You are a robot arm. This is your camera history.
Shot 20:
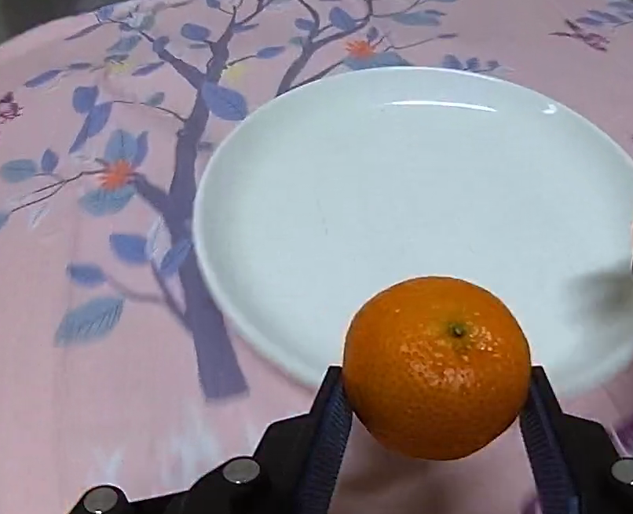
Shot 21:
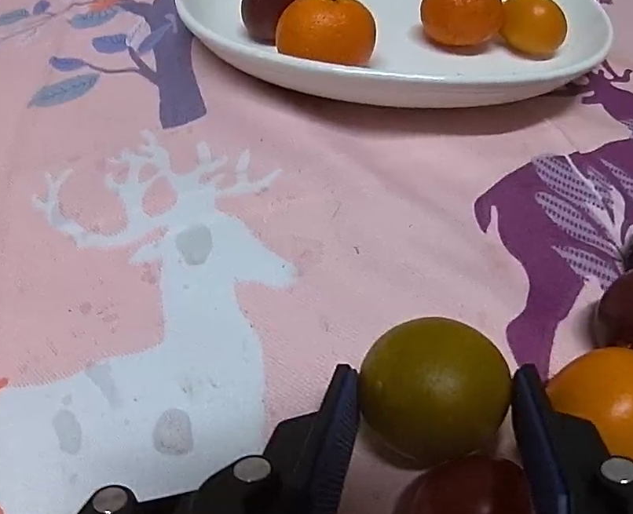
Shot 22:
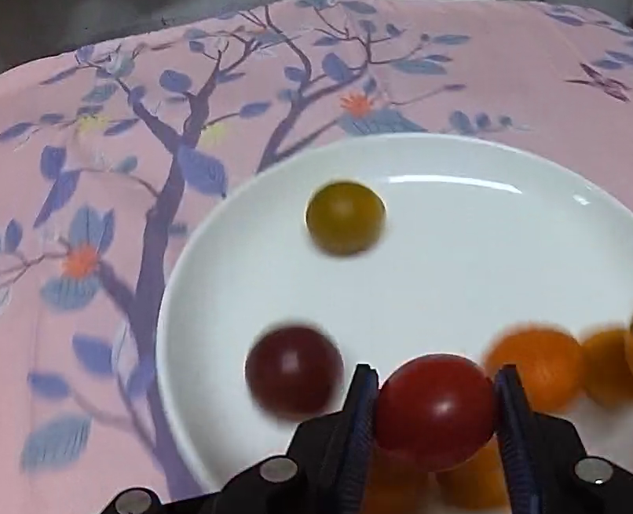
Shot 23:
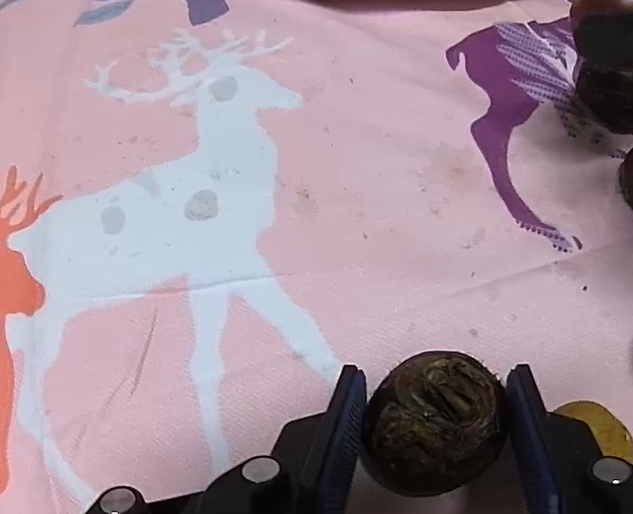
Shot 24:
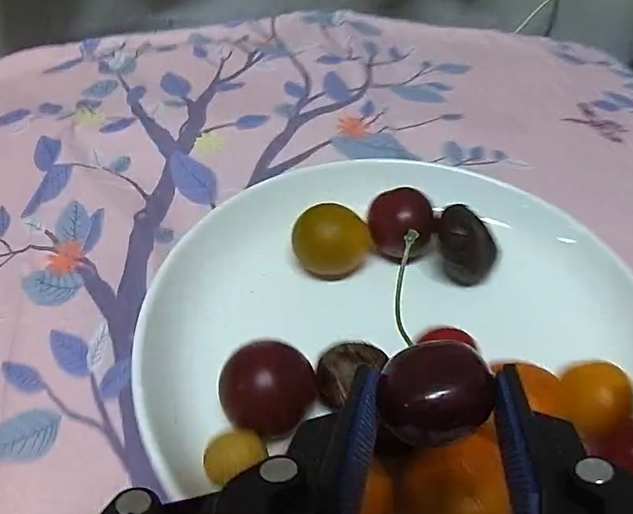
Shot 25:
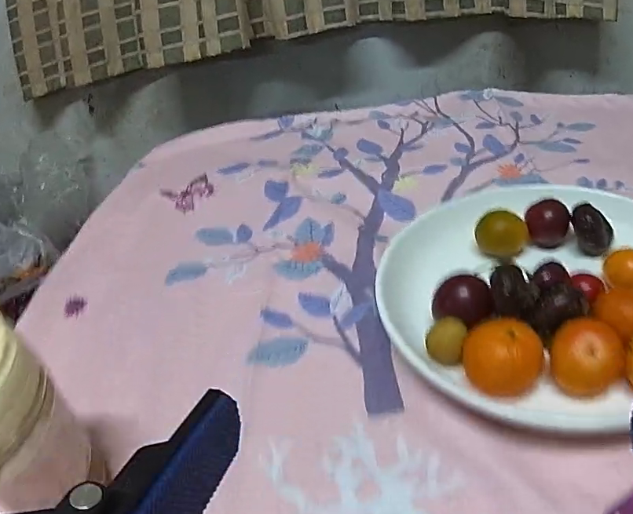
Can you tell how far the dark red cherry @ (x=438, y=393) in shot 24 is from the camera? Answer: 111 mm, roughly.
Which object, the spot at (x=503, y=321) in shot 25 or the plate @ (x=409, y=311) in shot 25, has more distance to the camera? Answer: The plate @ (x=409, y=311) in shot 25 is deeper.
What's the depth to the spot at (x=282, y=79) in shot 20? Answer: Around 368 mm.
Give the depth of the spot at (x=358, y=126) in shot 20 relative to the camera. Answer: 314 mm, roughly.
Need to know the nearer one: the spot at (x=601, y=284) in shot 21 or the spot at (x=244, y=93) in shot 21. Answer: the spot at (x=601, y=284) in shot 21
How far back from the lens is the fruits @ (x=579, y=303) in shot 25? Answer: Estimated at 246 mm.
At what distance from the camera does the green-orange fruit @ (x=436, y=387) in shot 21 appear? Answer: 103 mm from the camera.
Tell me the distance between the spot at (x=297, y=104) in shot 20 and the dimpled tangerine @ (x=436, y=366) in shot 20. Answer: Close to 249 mm.
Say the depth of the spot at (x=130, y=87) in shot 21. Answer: Maybe 231 mm.
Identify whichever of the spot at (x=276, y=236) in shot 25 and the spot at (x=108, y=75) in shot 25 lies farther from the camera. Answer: I'd go with the spot at (x=108, y=75) in shot 25.
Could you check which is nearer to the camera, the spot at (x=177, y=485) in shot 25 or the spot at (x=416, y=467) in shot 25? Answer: The spot at (x=177, y=485) in shot 25 sits closer.
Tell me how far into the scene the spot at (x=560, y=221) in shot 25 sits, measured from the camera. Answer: Around 339 mm.
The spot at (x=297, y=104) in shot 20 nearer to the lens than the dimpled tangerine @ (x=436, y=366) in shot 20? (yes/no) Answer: No
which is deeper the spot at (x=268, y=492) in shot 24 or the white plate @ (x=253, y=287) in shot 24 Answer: I'd go with the white plate @ (x=253, y=287) in shot 24.
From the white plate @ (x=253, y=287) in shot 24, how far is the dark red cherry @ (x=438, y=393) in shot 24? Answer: Close to 152 mm.
